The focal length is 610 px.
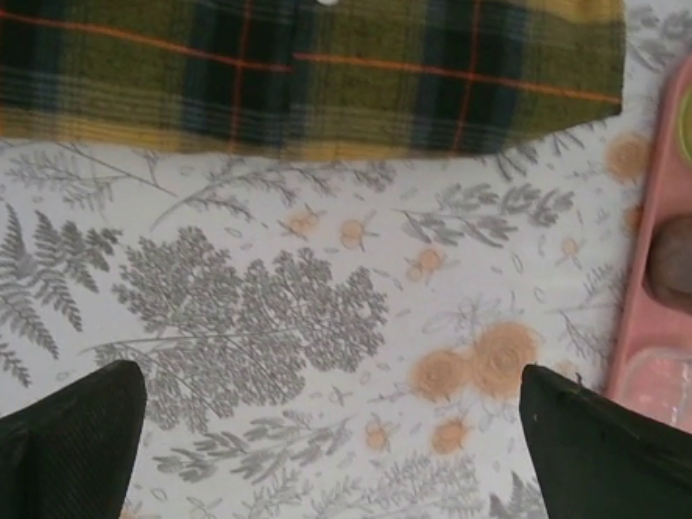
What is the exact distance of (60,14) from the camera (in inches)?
10.08

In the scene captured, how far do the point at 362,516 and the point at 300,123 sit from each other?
0.225 meters

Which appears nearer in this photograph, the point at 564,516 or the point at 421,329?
the point at 564,516

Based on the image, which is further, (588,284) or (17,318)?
(588,284)

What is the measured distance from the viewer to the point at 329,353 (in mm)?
336

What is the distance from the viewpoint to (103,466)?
11.9 cm

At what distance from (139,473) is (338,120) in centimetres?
21.0

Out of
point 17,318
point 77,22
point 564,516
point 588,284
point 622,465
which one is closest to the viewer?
point 622,465

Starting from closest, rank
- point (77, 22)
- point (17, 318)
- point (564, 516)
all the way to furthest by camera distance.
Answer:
1. point (564, 516)
2. point (77, 22)
3. point (17, 318)

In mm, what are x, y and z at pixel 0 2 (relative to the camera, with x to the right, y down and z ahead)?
(-141, -105, 249)

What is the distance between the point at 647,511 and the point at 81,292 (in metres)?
0.276

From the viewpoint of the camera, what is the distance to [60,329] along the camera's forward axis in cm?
29.8

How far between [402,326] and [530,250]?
89 mm

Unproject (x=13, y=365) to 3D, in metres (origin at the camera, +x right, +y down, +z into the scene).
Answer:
(-0.166, 0.053, 0.293)

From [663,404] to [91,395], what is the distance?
0.373 m

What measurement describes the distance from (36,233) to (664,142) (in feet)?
1.144

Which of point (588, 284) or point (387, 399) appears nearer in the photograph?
point (387, 399)

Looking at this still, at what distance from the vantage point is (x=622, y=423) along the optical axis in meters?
0.101

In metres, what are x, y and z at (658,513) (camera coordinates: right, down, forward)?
(0.044, 0.036, 0.084)

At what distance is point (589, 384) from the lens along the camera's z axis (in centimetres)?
38.3

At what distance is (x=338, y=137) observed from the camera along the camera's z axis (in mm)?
299

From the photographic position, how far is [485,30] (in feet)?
0.981

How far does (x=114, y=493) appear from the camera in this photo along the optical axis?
12.5 cm
